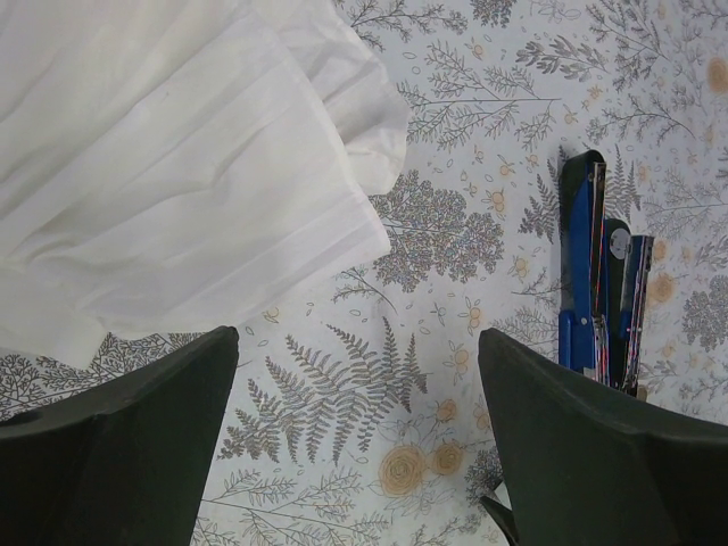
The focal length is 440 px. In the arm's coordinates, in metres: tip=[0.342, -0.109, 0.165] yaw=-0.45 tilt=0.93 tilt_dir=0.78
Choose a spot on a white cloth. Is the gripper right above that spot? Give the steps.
White cloth: pixel (183, 182)
Spot straight below the gripper: (272, 306)
Gap right in the picture ≈ -0.049 m
Gap up in the picture ≈ 0.070 m
Picture right, in the arm's axes = (cos(yaw), sin(yaw)) = (cos(-0.45), sin(-0.45)) = (0.900, -0.435)
Picture up, in the arm's axes = (-sin(yaw), cos(yaw)) = (0.435, 0.900)
Move = gap right × picture right + gap up × picture up = -0.049 × (0.900, -0.435) + 0.070 × (0.435, 0.900) = (-0.014, 0.084) m
Target = tip + move = (0.342, -0.109) + (-0.014, 0.084) = (0.328, -0.025) m
Distance to move = √((-0.014)² + 0.084²) = 0.085 m
Lined up (within 0.02 m)? 0.085 ≥ 0.02, so no
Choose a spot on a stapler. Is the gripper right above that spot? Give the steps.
Stapler: pixel (607, 258)
Spot straight below the gripper: (272, 306)
Gap right in the picture ≈ 0.299 m
Gap up in the picture ≈ 0.032 m
Picture right, in the arm's axes = (cos(yaw), sin(yaw)) = (cos(-0.45), sin(-0.45)) = (0.900, -0.435)
Picture up, in the arm's axes = (-sin(yaw), cos(yaw)) = (0.435, 0.900)
Move = gap right × picture right + gap up × picture up = 0.299 × (0.900, -0.435) + 0.032 × (0.435, 0.900) = (0.283, -0.101) m
Target = tip + move = (0.342, -0.109) + (0.283, -0.101) = (0.625, -0.210) m
Distance to move = √(0.283² + (-0.101)²) = 0.300 m
Lined up (within 0.02 m)? 0.300 ≥ 0.02, so no
